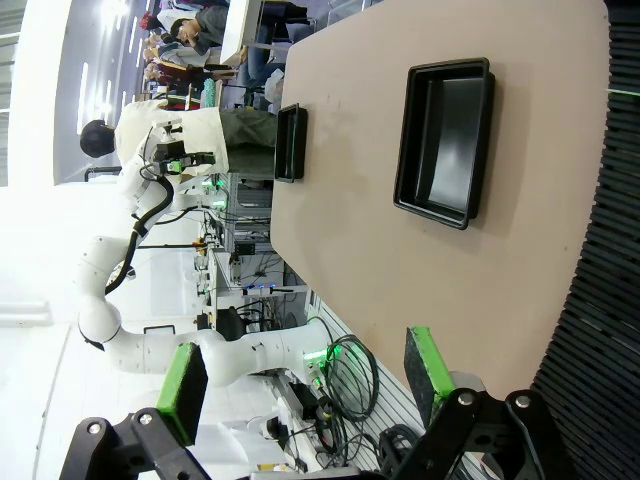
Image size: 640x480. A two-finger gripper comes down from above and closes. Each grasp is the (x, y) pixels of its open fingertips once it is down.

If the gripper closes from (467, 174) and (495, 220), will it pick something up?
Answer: Yes

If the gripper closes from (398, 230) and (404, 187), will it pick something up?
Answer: No

